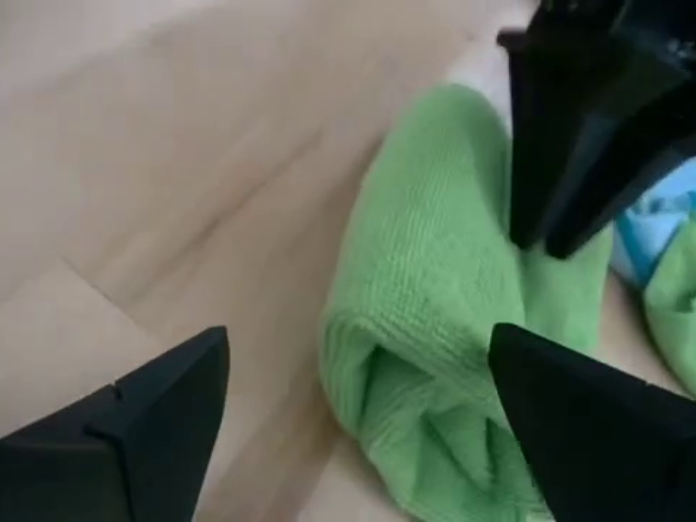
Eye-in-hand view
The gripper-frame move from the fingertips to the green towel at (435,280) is 2.0 cm right, 1.0 cm up and 1.4 cm forward.
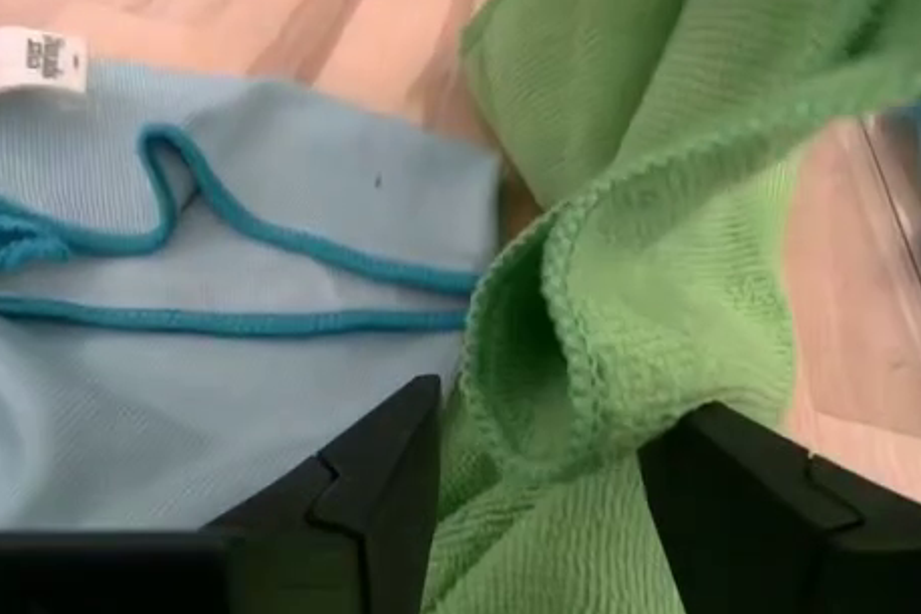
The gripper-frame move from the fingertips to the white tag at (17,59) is 13.5 cm left, 5.2 cm up and 8.9 cm forward.
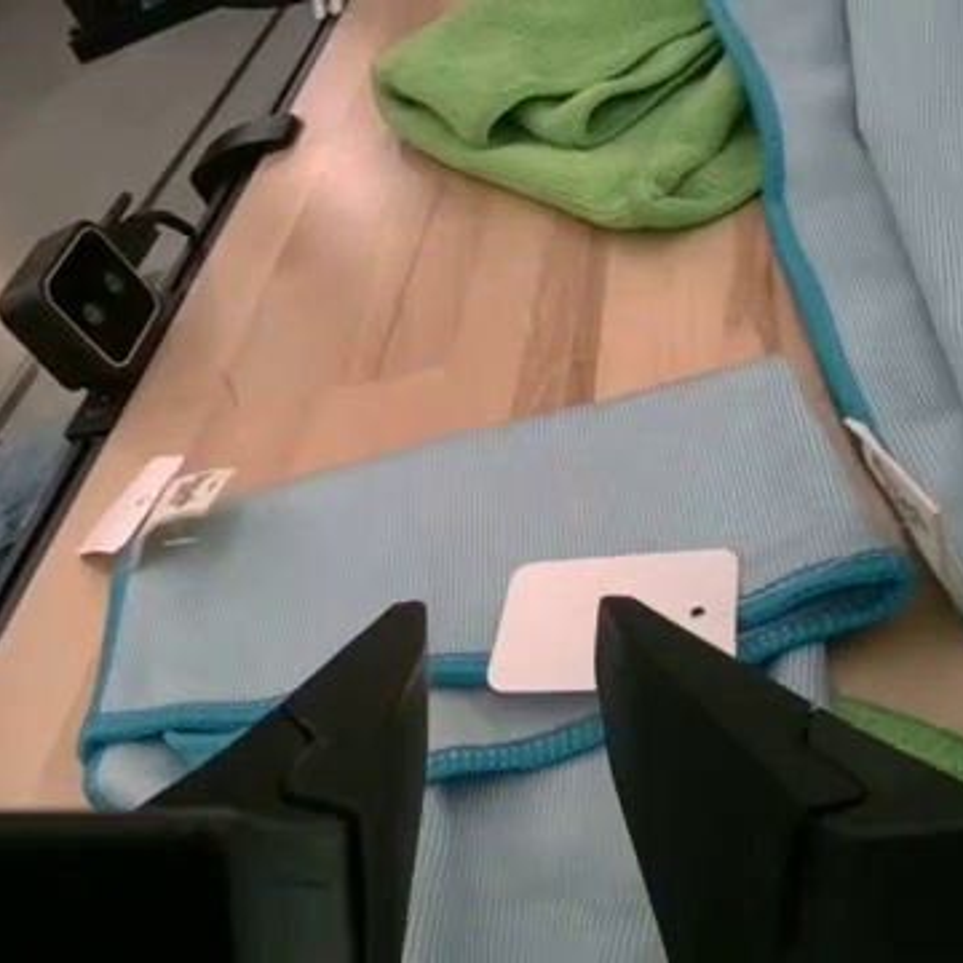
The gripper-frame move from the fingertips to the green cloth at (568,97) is 4.0 cm right, 7.8 cm up and 24.7 cm forward.
